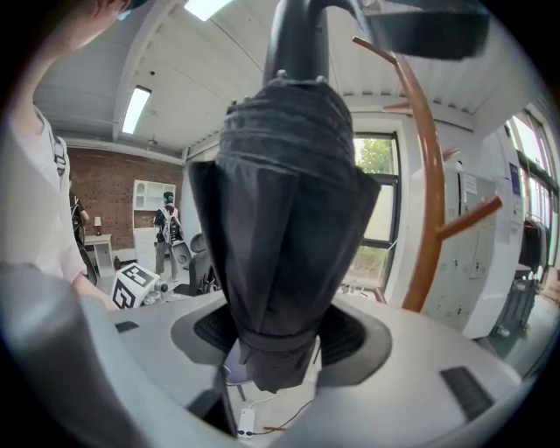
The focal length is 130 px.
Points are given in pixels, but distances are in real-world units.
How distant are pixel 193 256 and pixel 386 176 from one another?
2224 mm

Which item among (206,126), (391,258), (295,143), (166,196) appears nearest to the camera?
(295,143)

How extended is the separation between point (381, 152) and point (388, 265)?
1.547 m

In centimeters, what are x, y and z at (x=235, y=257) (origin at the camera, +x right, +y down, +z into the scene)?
(-2.1, 1.5, 5.8)

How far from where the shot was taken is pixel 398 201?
131.7cm

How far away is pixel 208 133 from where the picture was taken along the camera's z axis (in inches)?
88.70

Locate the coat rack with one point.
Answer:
[430, 201]

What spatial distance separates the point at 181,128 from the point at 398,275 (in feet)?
13.787

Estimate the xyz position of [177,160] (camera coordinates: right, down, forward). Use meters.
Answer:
(-2.709, -1.651, 2.712)

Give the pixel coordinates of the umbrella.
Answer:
[282,227]

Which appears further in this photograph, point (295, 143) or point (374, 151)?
point (374, 151)

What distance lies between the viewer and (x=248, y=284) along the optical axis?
0.187ft

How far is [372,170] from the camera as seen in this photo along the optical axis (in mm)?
1522

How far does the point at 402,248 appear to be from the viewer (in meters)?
1.143

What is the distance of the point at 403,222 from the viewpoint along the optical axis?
1.191 m

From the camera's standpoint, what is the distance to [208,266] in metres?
1.103

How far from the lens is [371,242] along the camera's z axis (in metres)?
1.521

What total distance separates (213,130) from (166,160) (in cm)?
163.0

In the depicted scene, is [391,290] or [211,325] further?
[391,290]
